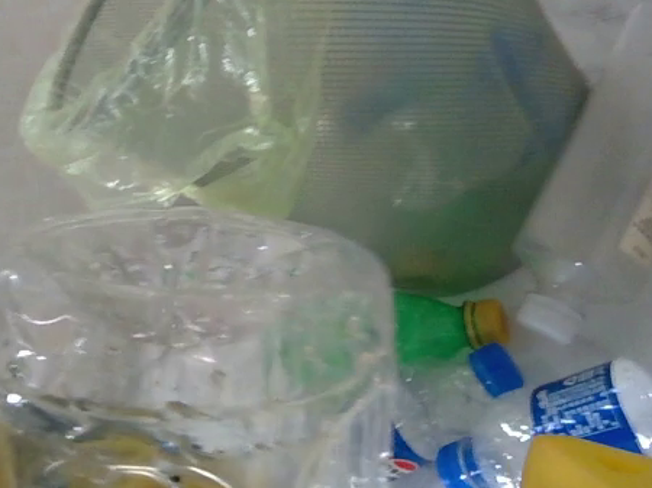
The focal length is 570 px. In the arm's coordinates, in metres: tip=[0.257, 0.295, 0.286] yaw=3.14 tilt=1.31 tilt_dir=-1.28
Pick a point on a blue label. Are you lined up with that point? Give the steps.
Blue label: pixel (584, 406)
Spot straight below the gripper: below the picture
Offset right in the picture ≈ -0.007 m
Offset up in the picture ≈ 0.084 m
Picture right, in the arm's axes = (cos(yaw), sin(yaw)) = (cos(3.14), sin(3.14)) = (-1.000, 0.002)
Picture up, in the arm's axes = (-sin(yaw), cos(yaw)) = (-0.002, -1.000)
Move = offset right × picture right + offset up × picture up = -0.007 × (-1.000, 0.002) + 0.084 × (-0.002, -1.000) = (0.007, -0.084) m
New position = tip + move = (0.257, 0.295) + (0.007, -0.084) = (0.264, 0.211) m
Length of the move = √(0.007² + (-0.084)²) = 0.084 m
Lined up (within 0.02 m)? 0.084 ≥ 0.02, so no
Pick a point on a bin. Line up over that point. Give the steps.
Bin: pixel (400, 80)
Spot straight below the gripper: below the picture
Offset right in the picture ≈ 0.009 m
Offset up in the picture ≈ 0.198 m
Picture right, in the arm's axes = (cos(yaw), sin(yaw)) = (cos(3.14), sin(3.14)) = (-1.000, 0.002)
Picture up, in the arm's axes = (-sin(yaw), cos(yaw)) = (-0.002, -1.000)
Move = offset right × picture right + offset up × picture up = 0.009 × (-1.000, 0.002) + 0.198 × (-0.002, -1.000) = (-0.009, -0.198) m
New position = tip + move = (0.257, 0.295) + (-0.009, -0.198) = (0.248, 0.097) m
Length of the move = √((-0.009)² + (-0.198)²) = 0.198 m
Already lined up (within 0.02 m)? 0.198 ≥ 0.02, so no
